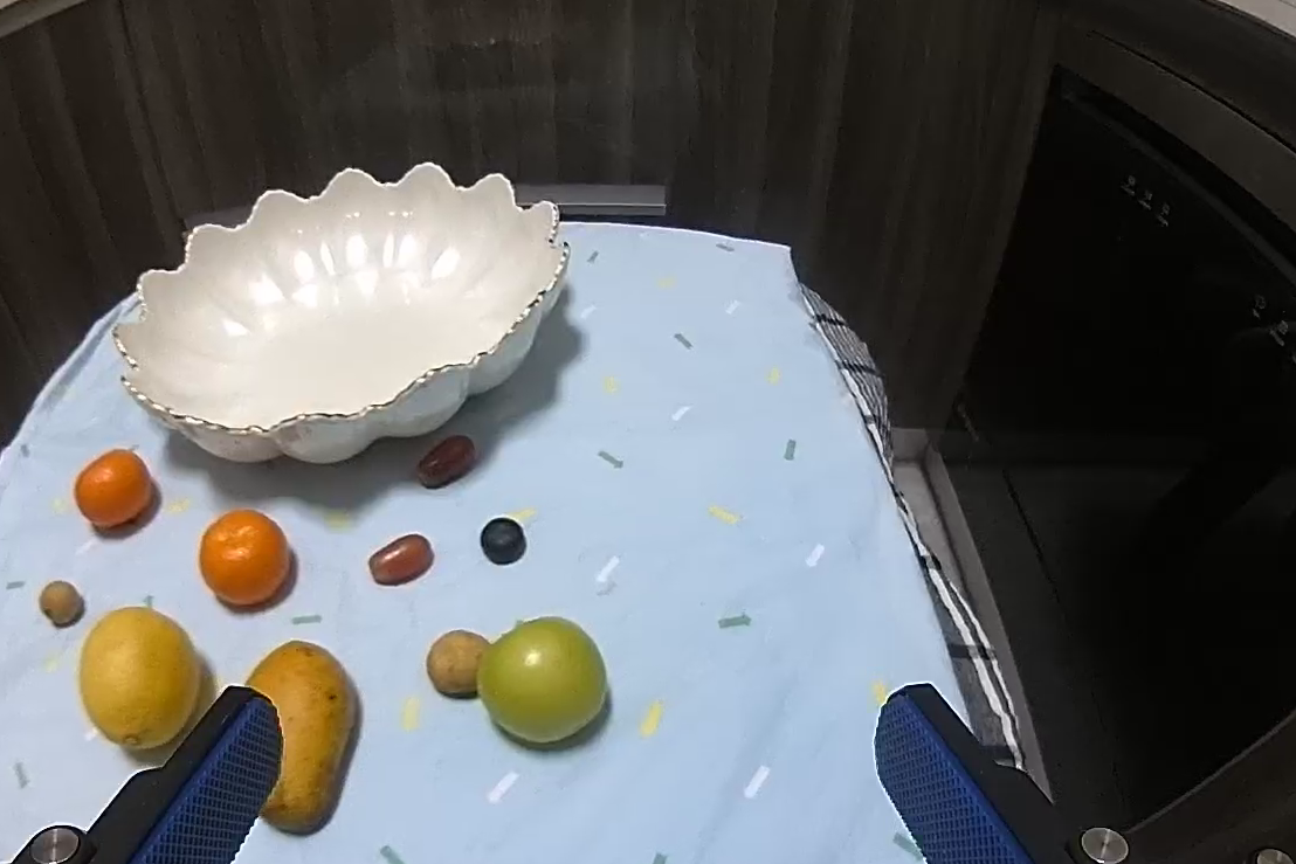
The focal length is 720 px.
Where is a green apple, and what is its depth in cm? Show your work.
Location: (542, 679)
Edges: (488, 712), (600, 652)
Apparent size = sqrt((600 - 488)**2 + (712 - 652)**2) = 127 px
True size ~ 4.7 cm
Distance = focal length * true size / apparent size = 720 * 4.7 / 127 = 26.6 cm
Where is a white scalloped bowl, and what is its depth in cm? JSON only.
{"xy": [345, 325], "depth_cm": 46.5}
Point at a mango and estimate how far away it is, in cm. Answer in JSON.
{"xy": [301, 733], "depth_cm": 24.2}
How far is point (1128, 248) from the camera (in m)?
0.470
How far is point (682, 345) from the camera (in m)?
0.444
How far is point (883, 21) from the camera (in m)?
0.559
